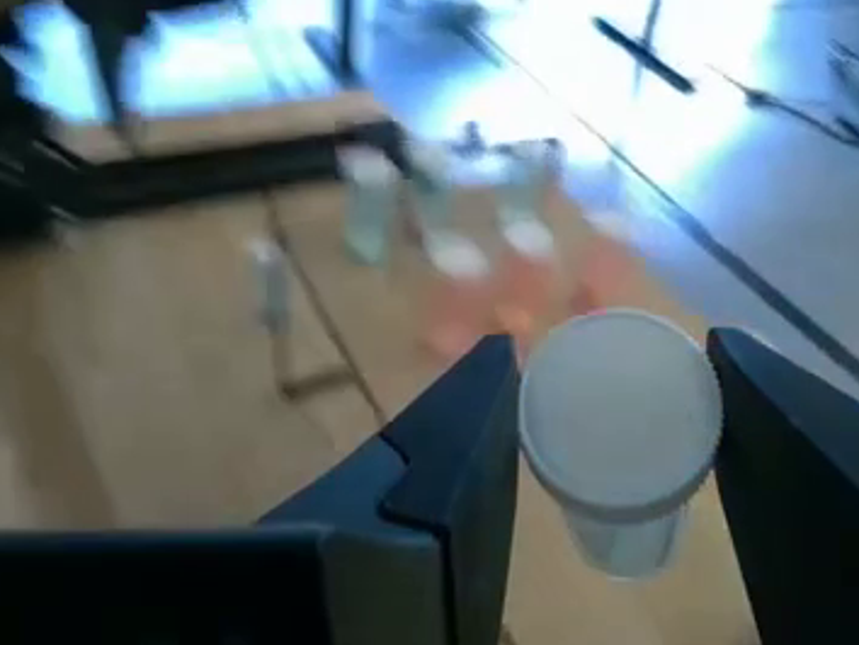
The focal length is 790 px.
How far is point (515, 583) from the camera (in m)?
0.473
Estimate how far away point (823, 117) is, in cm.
331.3
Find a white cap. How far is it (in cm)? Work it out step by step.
Location: (617, 394)
Opposite edges: (621, 311), (621, 522)
Apparent span = 522 - 311 = 211 px
Real span ~ 2.6 cm
Depth = focal length * real span / apparent span = 790 * 2.6 / 211 = 9.7 cm
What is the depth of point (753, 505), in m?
0.085
